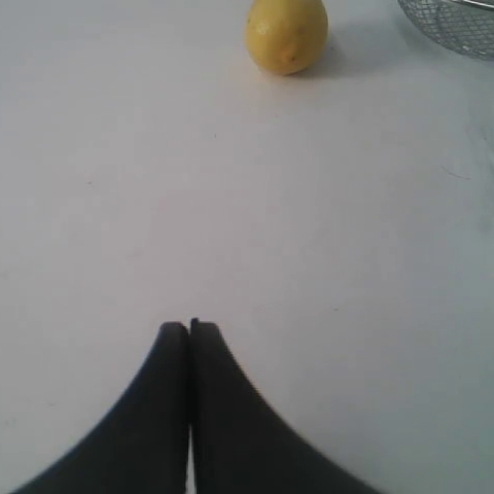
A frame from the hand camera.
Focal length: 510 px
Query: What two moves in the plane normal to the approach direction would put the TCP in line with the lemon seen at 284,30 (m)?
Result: 0.063 metres to the right, 0.074 metres up
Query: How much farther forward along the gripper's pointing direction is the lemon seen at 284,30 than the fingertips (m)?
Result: 0.242 metres
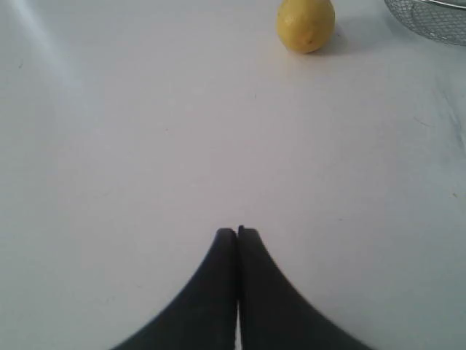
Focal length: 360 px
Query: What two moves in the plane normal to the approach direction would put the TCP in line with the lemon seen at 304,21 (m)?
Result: 0.063 metres to the right, 0.074 metres up
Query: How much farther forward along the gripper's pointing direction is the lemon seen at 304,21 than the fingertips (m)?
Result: 0.242 metres
